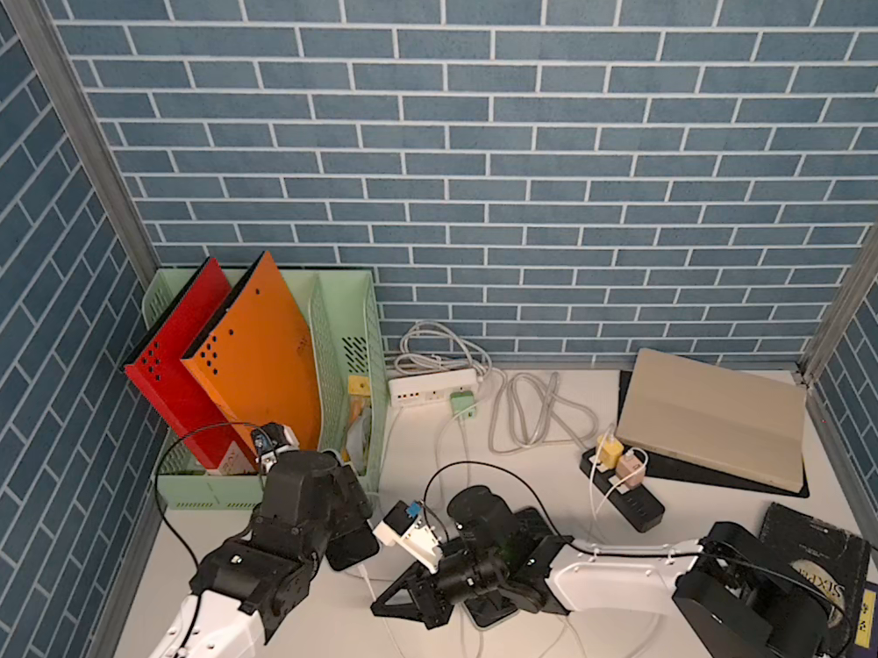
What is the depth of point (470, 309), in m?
1.172
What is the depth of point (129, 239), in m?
1.024
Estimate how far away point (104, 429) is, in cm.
97.3
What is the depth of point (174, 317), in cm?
85.5
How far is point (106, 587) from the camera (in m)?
0.983
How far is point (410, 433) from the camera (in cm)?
113.1
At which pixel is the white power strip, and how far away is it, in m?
(426, 389), 1.149 m
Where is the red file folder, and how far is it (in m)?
(158, 371), 0.843 m
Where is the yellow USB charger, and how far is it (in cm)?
(609, 450), 102.5 cm
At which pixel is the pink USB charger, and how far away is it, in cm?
(631, 468), 100.0 cm
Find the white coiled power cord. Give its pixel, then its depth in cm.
(523, 406), 117.9 cm
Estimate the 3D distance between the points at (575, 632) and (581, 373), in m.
0.511
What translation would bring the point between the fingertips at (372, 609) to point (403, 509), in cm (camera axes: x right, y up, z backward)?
4.3, 13.1, 3.3
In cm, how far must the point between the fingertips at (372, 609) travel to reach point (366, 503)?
16.3
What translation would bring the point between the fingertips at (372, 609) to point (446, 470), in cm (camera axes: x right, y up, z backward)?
9.4, 17.5, -1.5
